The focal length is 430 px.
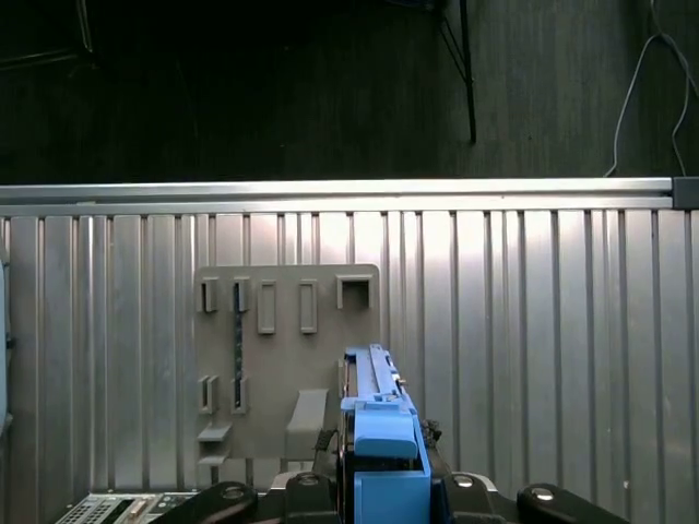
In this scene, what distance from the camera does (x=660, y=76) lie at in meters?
1.329

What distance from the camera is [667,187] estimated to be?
0.499 meters

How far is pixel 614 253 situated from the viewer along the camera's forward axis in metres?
0.500

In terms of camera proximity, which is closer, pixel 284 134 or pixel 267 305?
pixel 267 305

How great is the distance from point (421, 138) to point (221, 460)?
1.111 meters

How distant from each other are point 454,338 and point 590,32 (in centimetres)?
132.4

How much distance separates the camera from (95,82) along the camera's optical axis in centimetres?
133.7

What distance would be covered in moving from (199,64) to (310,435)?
1.323m

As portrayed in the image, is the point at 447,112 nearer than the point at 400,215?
No

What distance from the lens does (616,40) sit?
1.331 meters

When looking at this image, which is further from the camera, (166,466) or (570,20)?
(570,20)

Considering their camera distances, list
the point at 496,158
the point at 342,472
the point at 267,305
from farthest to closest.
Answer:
the point at 496,158, the point at 267,305, the point at 342,472

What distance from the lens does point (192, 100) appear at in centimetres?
133.3

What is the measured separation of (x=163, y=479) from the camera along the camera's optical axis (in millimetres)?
489

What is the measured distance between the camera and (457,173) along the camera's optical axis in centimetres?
131.6

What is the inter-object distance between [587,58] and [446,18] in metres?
0.468

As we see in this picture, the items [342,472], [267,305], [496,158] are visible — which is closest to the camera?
[342,472]

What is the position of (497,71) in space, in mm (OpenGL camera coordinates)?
(456, 603, -1322)

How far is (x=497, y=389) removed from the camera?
0.496 metres

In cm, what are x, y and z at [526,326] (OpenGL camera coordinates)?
(20.5, -6.9, -49.8)

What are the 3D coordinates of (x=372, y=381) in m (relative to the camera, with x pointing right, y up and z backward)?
(0.010, -0.048, -0.182)

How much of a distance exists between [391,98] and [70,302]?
1.098 m

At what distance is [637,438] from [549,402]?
112 millimetres
